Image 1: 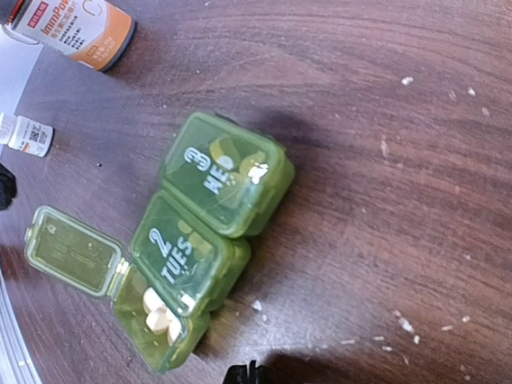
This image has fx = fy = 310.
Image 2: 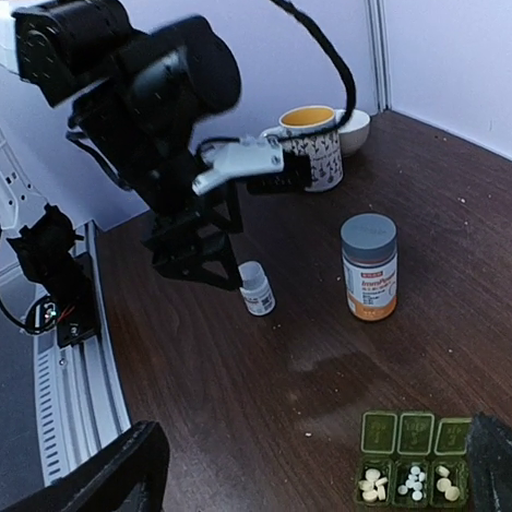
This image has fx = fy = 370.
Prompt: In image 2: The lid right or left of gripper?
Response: Right.

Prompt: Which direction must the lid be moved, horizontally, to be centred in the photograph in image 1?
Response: Right.

